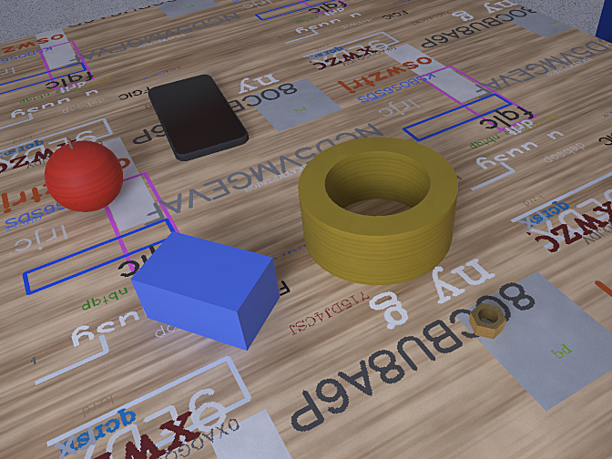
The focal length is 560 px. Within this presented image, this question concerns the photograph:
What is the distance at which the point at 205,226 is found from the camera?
45.9cm

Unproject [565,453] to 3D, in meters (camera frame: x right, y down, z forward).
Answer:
(0.138, 0.120, 0.297)

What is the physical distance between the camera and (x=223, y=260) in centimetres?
37.2

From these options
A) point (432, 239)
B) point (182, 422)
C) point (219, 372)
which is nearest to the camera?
point (182, 422)

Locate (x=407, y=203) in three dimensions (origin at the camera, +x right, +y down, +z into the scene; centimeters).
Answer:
(8.2, -2.1, 45.4)

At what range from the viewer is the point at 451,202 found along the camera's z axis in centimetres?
38.2

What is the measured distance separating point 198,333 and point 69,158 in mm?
184

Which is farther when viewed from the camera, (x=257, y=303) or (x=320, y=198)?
(x=320, y=198)

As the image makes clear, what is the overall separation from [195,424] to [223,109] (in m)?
0.343

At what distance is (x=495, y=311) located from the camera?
35.8 centimetres

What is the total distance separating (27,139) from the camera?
1.911ft

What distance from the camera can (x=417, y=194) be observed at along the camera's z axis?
0.438m

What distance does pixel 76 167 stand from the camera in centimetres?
44.8

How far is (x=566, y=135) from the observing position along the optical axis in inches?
20.06

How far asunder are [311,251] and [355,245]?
0.177 feet

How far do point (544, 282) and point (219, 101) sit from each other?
1.213 ft

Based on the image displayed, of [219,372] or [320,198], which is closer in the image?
[219,372]

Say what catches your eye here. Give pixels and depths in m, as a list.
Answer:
- phone (197,117): 0.571 m
- block (208,289): 0.354 m
- nut (490,314): 0.363 m
